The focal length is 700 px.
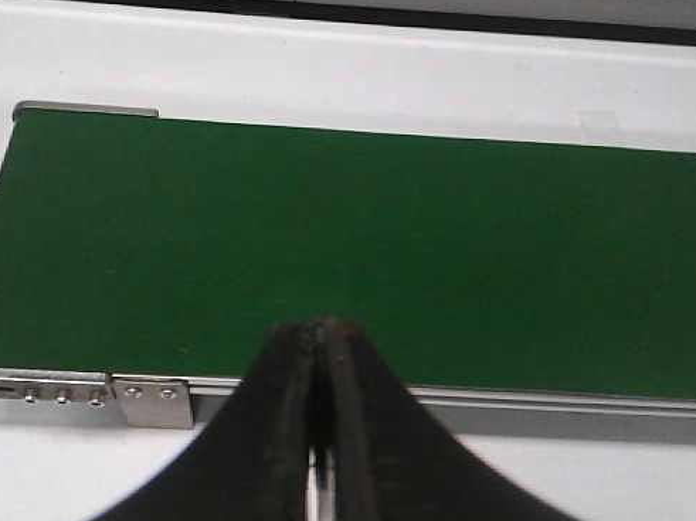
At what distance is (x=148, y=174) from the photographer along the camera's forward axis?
0.36 metres

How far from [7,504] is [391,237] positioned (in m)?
0.23

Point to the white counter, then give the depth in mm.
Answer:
(423,71), 517 mm

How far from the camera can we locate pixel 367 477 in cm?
6.9

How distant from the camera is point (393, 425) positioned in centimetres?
8.0

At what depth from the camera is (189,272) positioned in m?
0.34

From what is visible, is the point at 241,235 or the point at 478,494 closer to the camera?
the point at 478,494

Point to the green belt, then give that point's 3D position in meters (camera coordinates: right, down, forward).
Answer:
(394, 256), at (0.024, -0.002, 0.359)

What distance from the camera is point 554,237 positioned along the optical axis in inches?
14.83

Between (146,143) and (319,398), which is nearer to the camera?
(319,398)

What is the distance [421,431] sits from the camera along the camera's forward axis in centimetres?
7.9

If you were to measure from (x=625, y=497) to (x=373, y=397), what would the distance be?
1.149 feet

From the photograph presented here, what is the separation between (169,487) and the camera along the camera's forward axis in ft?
0.22

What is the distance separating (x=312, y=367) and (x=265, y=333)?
0.774ft

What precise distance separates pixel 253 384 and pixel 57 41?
0.47 meters

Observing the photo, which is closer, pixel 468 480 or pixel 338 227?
pixel 468 480

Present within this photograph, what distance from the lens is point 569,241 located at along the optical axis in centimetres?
37.6

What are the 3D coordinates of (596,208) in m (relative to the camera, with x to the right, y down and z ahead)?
(0.135, -0.029, 0.390)

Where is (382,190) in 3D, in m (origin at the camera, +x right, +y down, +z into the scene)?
(0.018, -0.038, 0.377)
